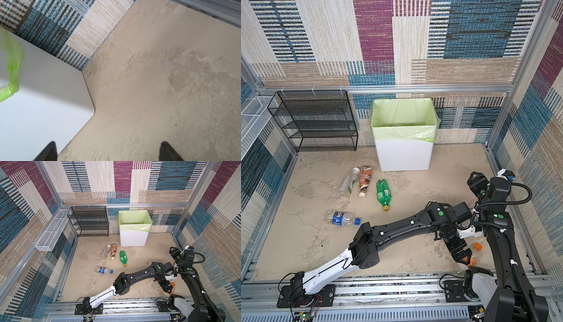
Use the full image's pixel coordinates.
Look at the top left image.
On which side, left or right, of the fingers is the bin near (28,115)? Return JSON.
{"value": "left"}

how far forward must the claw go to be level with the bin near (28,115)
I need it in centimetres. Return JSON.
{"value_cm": 18.9}

